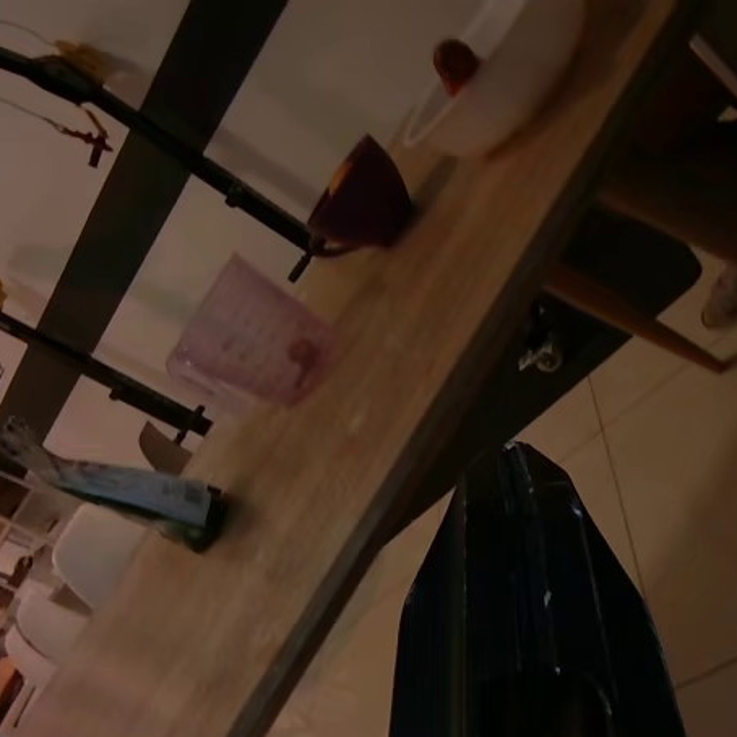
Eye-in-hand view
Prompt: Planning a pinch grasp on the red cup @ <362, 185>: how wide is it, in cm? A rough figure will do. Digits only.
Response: 7

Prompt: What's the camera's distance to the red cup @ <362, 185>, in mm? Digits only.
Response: 471

